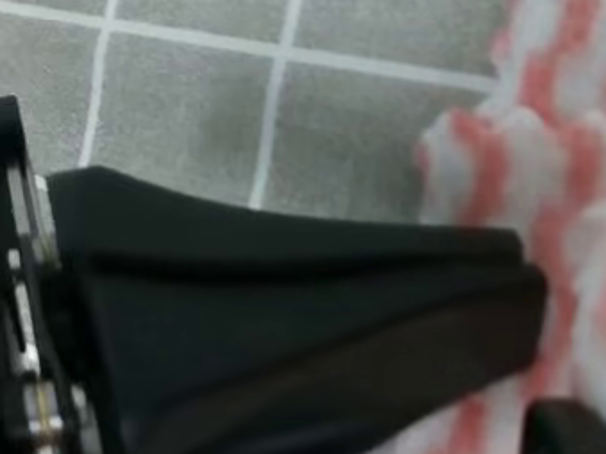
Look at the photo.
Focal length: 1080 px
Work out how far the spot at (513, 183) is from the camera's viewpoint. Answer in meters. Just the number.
0.182
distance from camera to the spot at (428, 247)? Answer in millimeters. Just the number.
161
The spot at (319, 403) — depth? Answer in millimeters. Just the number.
151
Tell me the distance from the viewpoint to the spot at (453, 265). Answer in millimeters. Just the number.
162
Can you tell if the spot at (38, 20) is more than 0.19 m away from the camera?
yes
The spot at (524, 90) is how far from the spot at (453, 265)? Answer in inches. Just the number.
1.6
